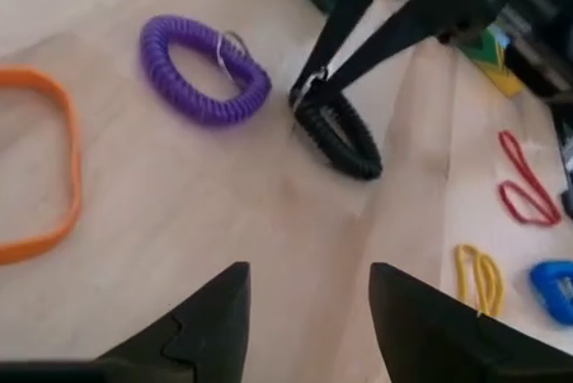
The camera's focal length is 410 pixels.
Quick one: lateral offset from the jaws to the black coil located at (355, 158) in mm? right: 26 mm
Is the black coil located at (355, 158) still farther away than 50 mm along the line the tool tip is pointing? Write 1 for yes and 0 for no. 1
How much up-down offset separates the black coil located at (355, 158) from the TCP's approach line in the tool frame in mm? up: 14 mm
